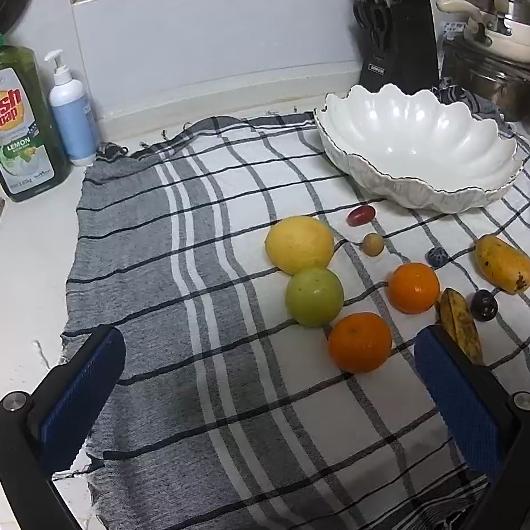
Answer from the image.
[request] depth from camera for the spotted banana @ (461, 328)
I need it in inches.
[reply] That's 9.7 in.
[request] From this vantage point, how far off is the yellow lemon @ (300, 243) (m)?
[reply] I'd say 0.296 m.
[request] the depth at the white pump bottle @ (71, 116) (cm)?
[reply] Approximately 43.9 cm.
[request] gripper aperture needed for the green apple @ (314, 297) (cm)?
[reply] Close to 4.8 cm.
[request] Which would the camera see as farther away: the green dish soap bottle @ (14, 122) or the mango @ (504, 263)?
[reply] The green dish soap bottle is further.
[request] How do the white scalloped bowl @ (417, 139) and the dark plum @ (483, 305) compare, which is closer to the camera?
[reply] I'd say the dark plum.
